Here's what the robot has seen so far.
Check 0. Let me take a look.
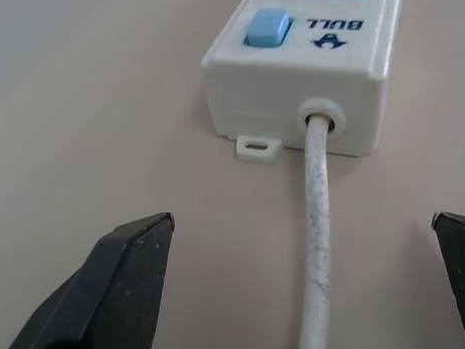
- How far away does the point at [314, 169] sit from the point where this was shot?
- 11.7 cm
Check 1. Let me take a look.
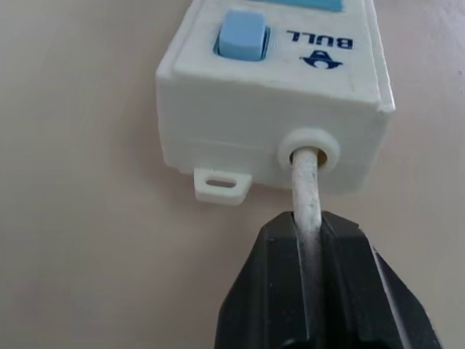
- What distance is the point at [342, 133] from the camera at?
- 10.6 cm
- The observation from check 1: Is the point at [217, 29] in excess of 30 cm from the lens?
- no
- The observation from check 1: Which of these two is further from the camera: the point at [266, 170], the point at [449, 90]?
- the point at [449, 90]
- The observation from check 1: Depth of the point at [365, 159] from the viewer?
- 11.0 cm
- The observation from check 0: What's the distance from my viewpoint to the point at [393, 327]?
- 9.5 cm
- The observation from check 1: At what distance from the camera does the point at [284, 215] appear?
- 9.7 cm
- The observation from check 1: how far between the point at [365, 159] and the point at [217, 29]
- 5.6 cm
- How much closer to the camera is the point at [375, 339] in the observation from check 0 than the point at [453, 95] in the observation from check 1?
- 9.7 cm
